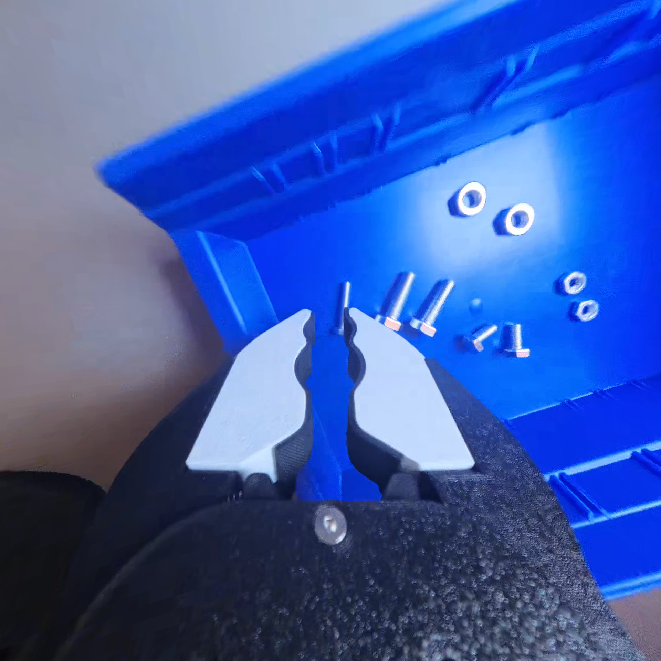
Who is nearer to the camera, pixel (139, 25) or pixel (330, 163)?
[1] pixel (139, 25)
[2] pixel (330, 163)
2
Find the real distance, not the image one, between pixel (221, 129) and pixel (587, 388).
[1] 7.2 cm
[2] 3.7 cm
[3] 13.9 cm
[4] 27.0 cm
4
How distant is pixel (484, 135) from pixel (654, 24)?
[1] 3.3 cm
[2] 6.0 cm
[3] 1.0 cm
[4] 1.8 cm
2
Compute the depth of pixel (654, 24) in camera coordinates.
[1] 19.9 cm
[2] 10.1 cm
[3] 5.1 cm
2
